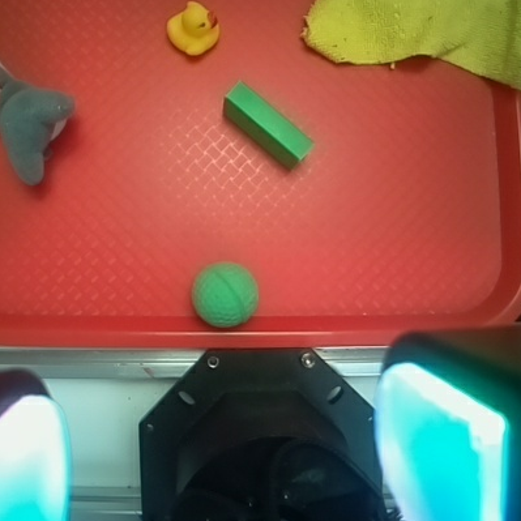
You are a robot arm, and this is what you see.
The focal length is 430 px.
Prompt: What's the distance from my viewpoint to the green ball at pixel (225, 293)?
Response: About 9.7 in

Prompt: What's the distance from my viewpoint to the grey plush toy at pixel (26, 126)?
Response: About 9.6 in

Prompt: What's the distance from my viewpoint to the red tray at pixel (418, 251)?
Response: About 11.1 in

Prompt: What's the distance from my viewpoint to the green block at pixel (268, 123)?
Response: About 10.1 in

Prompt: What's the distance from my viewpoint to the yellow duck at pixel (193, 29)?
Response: About 10.7 in

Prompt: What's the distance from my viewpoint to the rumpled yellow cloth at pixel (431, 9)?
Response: About 10.6 in

